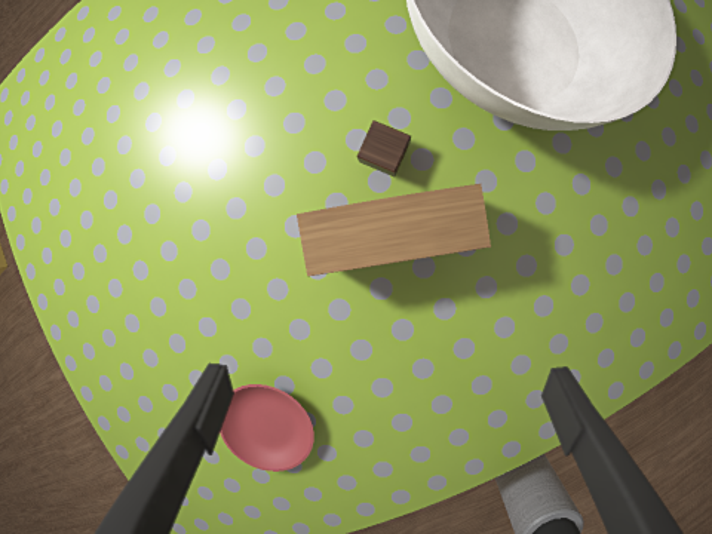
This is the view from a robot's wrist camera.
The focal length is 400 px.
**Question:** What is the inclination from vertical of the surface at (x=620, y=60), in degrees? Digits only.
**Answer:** 27

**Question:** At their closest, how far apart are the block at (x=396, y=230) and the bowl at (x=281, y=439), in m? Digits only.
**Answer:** 0.137

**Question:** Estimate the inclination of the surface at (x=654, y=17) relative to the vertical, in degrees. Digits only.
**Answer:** 4

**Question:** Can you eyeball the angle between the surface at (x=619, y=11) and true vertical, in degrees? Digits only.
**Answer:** 22

